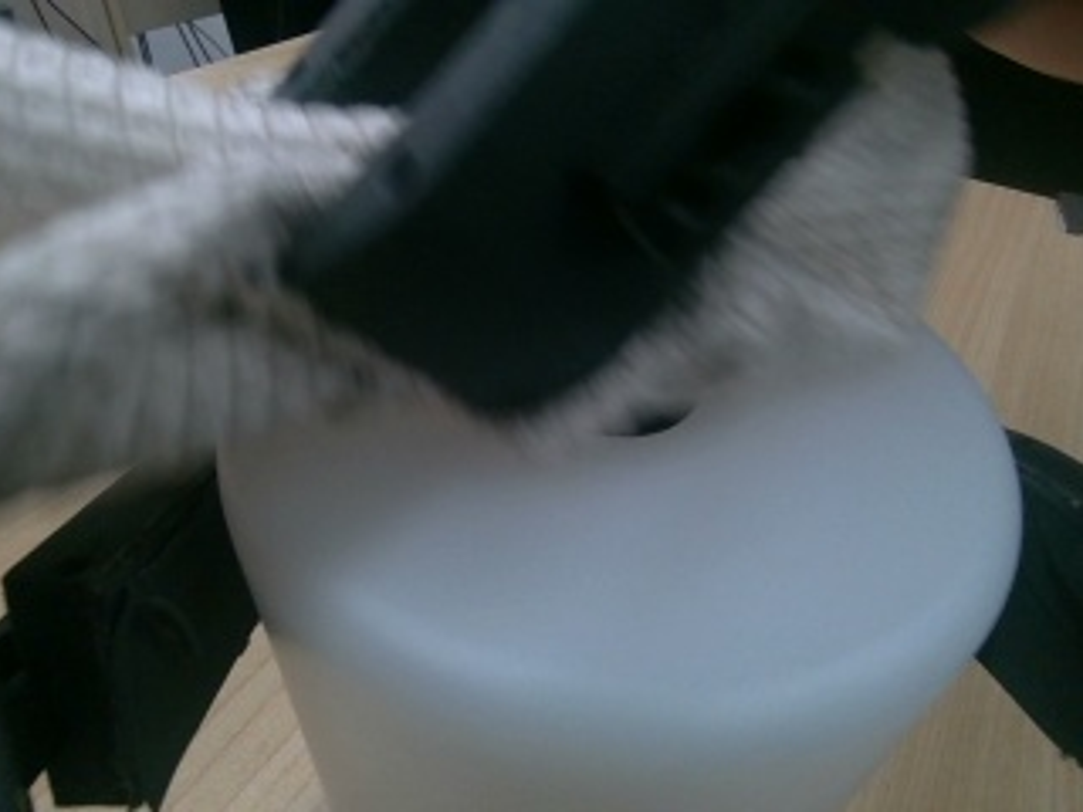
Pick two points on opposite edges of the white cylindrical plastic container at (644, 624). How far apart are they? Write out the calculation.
True size ~ 5.9 cm
Edges: (279, 653), (1013, 552)
Size in the image = sqrt((1013 - 279)**2 + (653 - 552)**2) = 741 px
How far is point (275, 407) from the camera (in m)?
0.06
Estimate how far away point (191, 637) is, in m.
0.07
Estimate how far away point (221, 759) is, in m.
0.16
